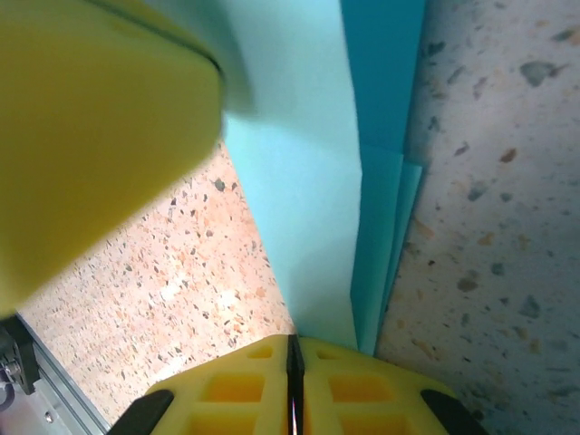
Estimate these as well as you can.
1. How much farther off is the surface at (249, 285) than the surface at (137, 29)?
approx. 5.6 centimeters
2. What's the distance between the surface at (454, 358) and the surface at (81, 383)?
approx. 24.7 centimeters
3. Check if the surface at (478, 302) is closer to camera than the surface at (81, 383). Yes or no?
yes
